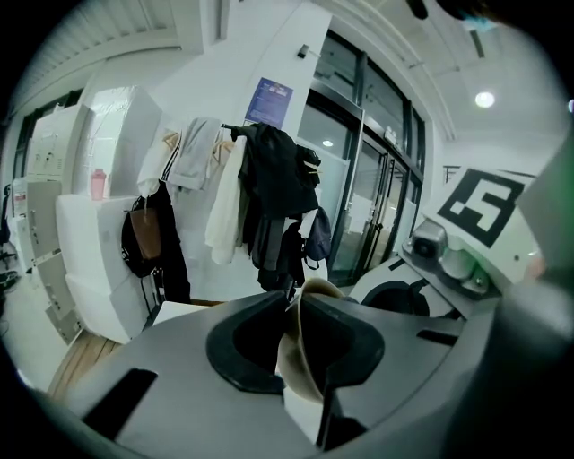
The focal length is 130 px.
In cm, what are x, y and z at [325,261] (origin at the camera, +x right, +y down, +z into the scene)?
(27.2, 26.6, 100.9)

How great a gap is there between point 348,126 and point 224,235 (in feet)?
7.090

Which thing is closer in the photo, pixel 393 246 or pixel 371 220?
pixel 371 220

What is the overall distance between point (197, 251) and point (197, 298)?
47.6 centimetres

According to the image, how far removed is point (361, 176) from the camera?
1.801m

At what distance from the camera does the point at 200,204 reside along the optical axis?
35.07 inches

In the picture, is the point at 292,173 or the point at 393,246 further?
the point at 393,246

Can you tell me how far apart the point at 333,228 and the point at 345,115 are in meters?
1.580

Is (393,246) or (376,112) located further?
(393,246)

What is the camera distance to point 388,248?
241.2 cm

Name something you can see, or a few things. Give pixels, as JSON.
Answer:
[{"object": "cream-coloured bowl", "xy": [302, 353]}]

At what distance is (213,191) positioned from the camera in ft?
2.983

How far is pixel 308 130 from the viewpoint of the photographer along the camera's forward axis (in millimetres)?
1436

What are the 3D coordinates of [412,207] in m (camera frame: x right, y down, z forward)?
(2.950, -0.467, 2.602)

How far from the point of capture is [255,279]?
1174mm

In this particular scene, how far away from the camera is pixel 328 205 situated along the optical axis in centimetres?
169.2

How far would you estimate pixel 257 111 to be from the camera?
85.2 centimetres

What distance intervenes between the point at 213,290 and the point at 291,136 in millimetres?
1490
